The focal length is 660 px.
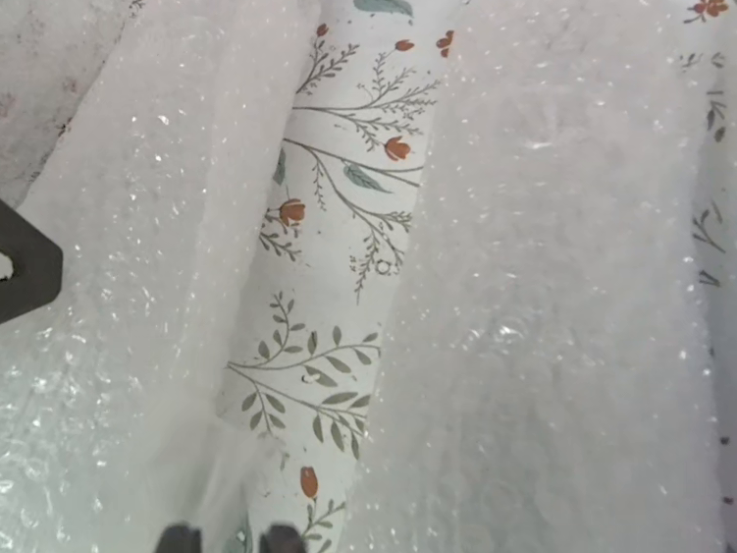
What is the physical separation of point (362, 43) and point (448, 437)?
0.21 meters

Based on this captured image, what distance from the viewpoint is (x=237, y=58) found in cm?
23.9

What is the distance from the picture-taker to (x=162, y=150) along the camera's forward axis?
21.1cm

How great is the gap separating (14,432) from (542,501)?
13.1 centimetres

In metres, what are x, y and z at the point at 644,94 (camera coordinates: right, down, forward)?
(0.083, -0.054, 0.222)

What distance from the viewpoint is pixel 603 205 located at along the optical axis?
0.664 ft

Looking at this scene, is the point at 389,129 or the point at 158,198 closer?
the point at 158,198

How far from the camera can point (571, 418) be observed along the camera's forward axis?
0.17 m

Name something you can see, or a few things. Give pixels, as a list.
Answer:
- wrap (214, 470)

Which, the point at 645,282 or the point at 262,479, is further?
the point at 262,479

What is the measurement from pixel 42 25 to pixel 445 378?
29.8cm

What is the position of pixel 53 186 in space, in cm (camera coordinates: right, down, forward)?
(-10.4, -2.7, 20.0)

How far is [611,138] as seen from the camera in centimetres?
21.2

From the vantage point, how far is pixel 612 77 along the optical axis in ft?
0.73

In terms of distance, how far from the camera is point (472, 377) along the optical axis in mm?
182

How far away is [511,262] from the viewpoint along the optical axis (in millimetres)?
194

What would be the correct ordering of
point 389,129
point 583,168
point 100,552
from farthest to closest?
point 389,129 > point 583,168 > point 100,552

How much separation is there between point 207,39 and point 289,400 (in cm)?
13.2
